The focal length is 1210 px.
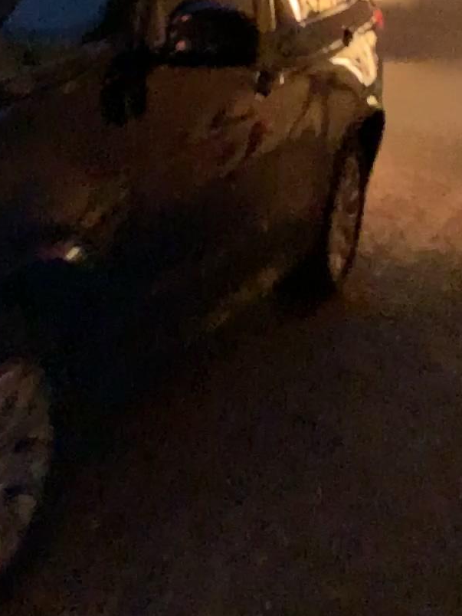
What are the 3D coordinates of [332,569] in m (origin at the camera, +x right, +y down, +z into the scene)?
(0.23, 0.60, 2.81)

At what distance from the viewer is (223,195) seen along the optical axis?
3.50m

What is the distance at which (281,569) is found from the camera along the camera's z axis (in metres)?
2.81

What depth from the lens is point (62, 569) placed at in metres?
2.77

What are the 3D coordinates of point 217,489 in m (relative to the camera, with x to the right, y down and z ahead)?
(-0.04, 0.48, 3.23)

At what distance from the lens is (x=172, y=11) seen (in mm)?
3143

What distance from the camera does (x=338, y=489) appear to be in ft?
10.7

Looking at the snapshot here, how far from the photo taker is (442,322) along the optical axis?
474cm

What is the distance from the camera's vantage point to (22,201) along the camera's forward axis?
2389 millimetres

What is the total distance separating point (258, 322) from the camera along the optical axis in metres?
4.70

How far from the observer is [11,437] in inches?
99.8
